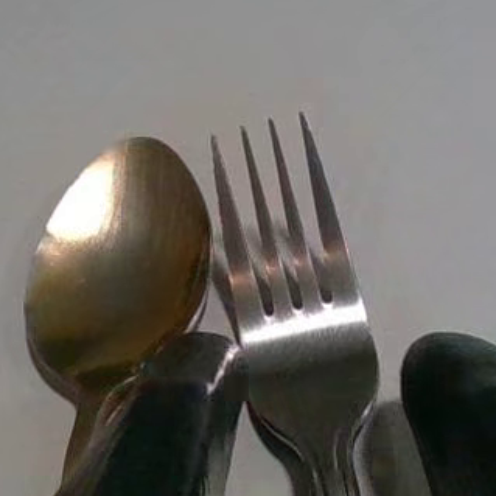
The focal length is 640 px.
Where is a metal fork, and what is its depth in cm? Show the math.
Location: (302, 331)
Opposite edges: (252, 412), (376, 388)
Size in the image = sqrt((376 - 252)^2 + (412 - 388)^2) = 126 px
Physical size ≈ 2.2 cm
Distance = focal length * physical size / size in the image = 640 * 2.2 / 126 = 11.2 cm
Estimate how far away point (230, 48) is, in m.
0.18
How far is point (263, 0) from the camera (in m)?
0.19
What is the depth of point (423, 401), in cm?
8.7
